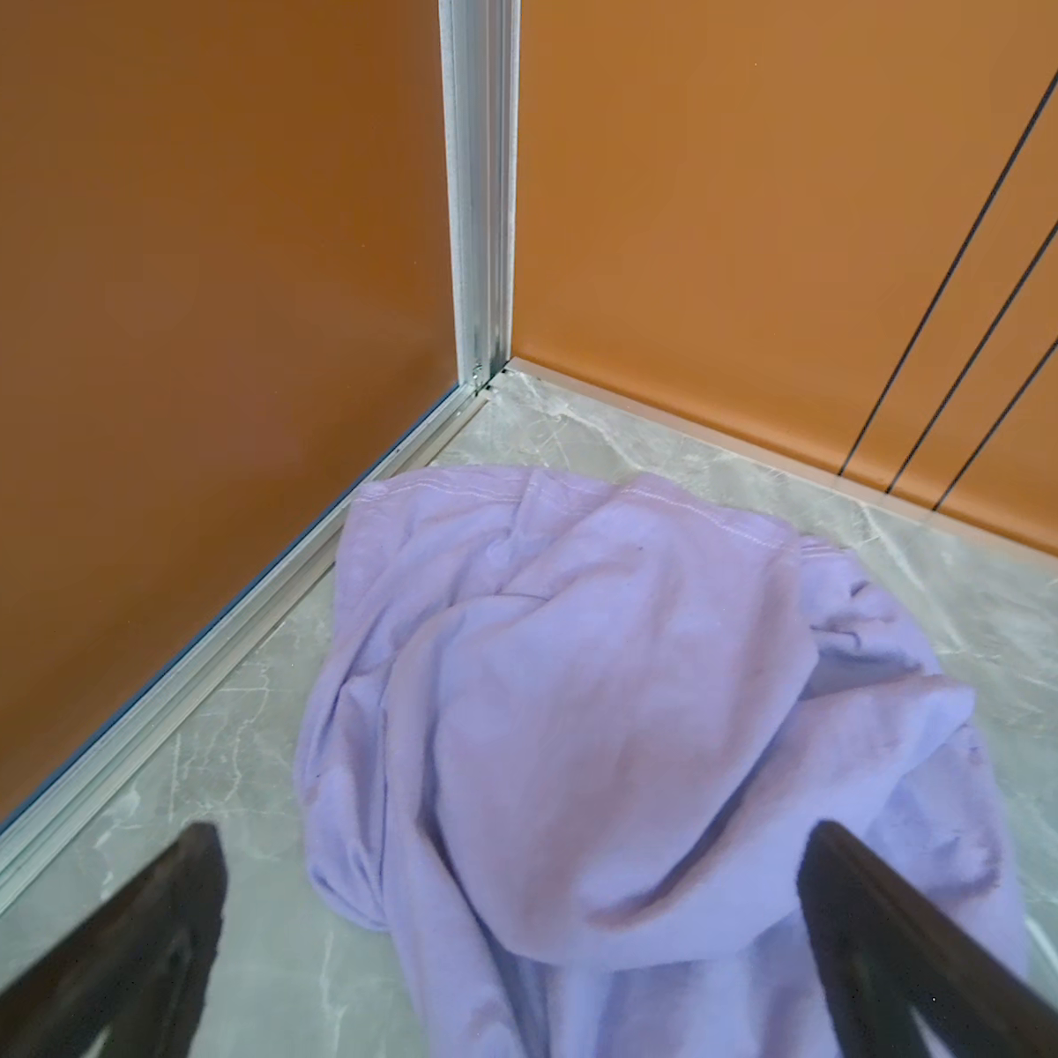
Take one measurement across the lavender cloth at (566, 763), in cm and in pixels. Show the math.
Actual size ≈ 36.2 cm
Endpoints: (296, 763), (987, 763)
Apparent size = 987 - 296 = 691 px
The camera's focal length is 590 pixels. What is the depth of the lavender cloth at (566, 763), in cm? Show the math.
Distance = focal length × actual size / apparent size = 590 × 36.2 / 691 = 30.9 cm
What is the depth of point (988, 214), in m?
0.35
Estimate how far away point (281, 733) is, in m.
0.33
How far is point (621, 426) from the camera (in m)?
0.50
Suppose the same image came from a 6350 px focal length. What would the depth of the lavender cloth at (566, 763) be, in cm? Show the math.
Distance = focal length × actual size / apparent size = 6350 × 36.2 / 691 = 332.7 cm
